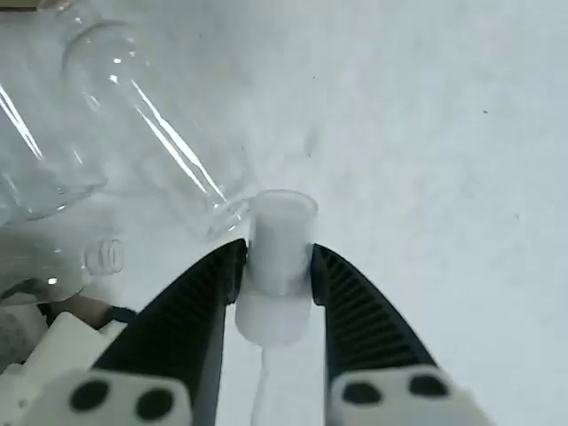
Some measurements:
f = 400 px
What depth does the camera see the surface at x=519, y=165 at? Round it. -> approx. 20 cm
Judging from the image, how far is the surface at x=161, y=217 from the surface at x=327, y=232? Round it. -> approx. 9 cm
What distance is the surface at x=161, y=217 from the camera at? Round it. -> approx. 22 cm
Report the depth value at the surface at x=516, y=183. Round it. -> approx. 21 cm
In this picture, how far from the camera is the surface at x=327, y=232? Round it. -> approx. 22 cm
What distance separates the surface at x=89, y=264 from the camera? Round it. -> approx. 23 cm
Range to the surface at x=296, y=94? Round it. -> approx. 19 cm
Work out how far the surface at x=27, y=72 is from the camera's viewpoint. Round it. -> approx. 18 cm
